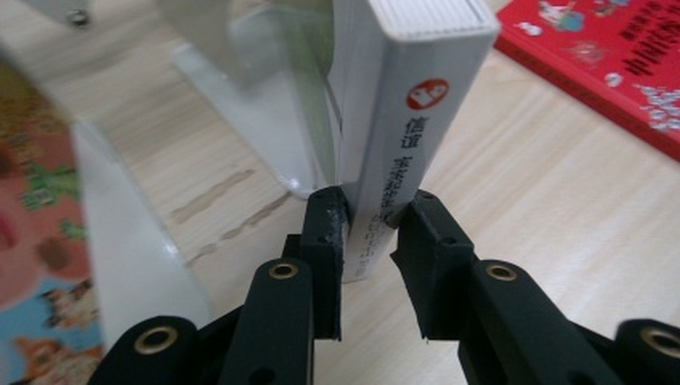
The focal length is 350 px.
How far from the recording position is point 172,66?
212mm

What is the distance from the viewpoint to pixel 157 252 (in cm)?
16.0

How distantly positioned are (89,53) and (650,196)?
0.336m

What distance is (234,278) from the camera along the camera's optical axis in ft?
0.517

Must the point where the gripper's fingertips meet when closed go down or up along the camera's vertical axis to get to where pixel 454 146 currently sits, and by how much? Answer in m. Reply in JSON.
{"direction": "up", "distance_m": 0.033}

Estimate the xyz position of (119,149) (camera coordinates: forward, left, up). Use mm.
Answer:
(185, 118, 23)

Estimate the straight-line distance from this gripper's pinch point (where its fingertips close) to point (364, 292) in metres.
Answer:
0.058

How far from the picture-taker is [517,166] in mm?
192

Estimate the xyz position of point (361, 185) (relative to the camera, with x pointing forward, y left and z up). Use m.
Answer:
(0.080, -0.005, 0.002)

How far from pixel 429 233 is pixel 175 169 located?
148mm

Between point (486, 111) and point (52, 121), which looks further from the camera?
point (486, 111)

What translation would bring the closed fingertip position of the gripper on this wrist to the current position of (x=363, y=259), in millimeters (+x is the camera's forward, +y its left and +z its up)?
(15, 1, -17)

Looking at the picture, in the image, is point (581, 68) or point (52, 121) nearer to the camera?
point (52, 121)

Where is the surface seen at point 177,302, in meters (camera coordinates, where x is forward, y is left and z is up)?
(0.151, 0.071, -0.048)

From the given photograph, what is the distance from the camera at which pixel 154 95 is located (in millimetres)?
202

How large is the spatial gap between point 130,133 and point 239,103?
61 mm

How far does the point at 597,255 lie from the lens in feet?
0.557

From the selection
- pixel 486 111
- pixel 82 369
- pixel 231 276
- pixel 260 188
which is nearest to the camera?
pixel 82 369

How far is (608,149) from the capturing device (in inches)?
7.84

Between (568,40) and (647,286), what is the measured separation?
0.156m

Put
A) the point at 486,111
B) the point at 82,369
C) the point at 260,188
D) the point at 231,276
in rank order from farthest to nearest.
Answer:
the point at 486,111
the point at 260,188
the point at 231,276
the point at 82,369

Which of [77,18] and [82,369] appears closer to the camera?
[82,369]

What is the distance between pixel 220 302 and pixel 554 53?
24.1 cm

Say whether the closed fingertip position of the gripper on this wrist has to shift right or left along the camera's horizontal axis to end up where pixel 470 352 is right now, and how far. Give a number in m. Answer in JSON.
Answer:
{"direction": "right", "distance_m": 0.018}

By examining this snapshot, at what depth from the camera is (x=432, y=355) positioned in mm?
147

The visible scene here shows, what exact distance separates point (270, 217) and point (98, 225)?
8.1cm

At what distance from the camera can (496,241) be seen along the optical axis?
0.171 metres
